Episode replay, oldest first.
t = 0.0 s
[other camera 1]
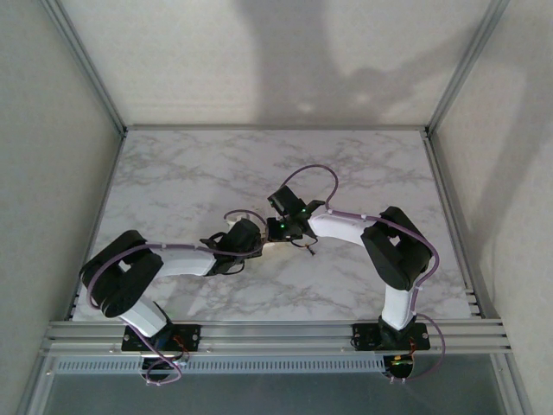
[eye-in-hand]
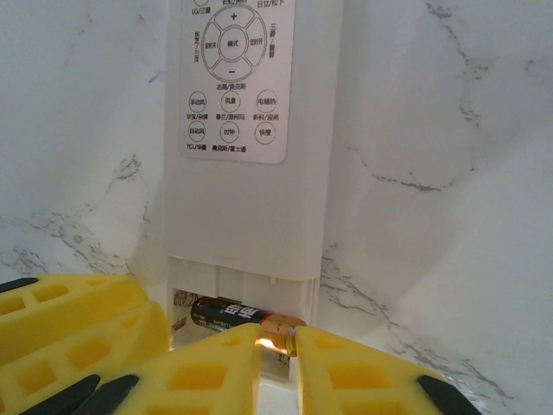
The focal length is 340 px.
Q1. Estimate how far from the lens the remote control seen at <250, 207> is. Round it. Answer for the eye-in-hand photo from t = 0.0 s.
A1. 10 cm

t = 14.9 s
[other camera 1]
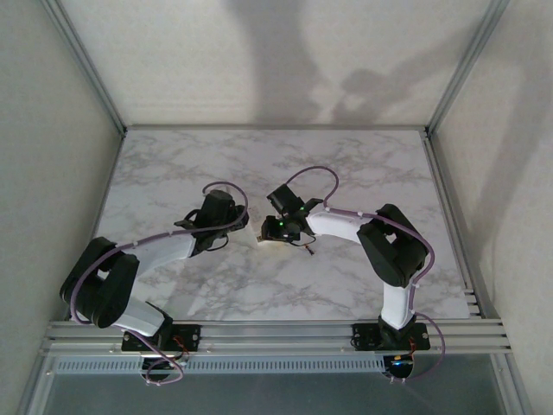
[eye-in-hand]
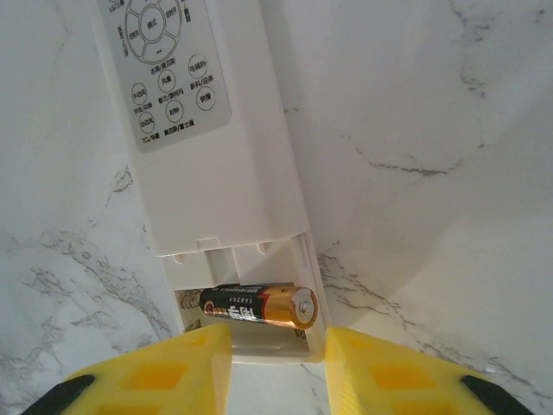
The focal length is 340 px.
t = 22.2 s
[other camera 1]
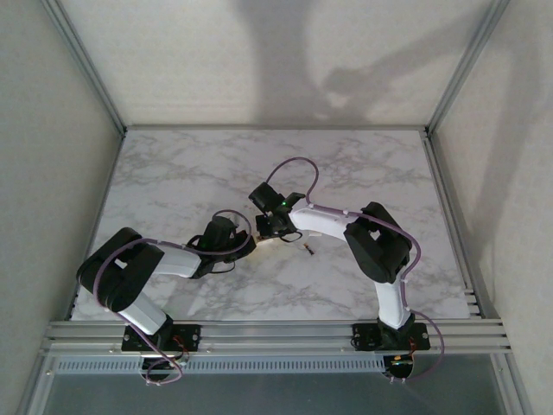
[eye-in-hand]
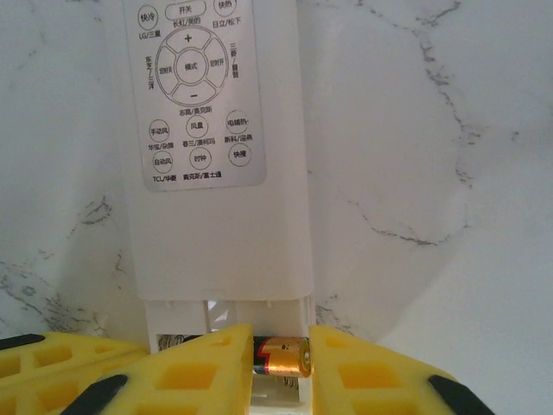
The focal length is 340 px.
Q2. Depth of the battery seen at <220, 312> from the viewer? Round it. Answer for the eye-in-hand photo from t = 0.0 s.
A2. 11 cm

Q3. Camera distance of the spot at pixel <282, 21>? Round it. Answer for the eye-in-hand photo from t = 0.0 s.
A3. 9 cm

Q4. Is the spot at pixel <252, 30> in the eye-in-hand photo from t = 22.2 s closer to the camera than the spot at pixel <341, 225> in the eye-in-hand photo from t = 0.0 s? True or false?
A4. true

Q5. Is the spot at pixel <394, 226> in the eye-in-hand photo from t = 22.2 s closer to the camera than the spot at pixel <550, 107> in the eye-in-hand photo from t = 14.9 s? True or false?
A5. false

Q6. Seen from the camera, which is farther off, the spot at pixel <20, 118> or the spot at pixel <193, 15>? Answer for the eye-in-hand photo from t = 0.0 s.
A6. the spot at pixel <20, 118>

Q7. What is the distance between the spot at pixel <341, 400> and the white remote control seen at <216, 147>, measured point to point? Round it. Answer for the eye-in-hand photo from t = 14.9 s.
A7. 7 cm

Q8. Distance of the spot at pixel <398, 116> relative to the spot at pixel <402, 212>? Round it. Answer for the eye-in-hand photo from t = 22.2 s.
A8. 3 cm

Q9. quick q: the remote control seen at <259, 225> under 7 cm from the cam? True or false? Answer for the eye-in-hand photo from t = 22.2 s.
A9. false

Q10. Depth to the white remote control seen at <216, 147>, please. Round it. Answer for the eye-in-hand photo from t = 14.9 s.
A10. 9 cm

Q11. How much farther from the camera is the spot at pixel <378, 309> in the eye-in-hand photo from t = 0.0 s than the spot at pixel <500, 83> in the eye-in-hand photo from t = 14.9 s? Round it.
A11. 3 cm

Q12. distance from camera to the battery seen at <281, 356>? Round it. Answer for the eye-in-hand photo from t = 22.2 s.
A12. 9 cm

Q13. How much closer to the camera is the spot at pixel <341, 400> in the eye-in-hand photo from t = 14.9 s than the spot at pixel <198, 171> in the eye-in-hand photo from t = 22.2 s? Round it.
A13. 2 cm

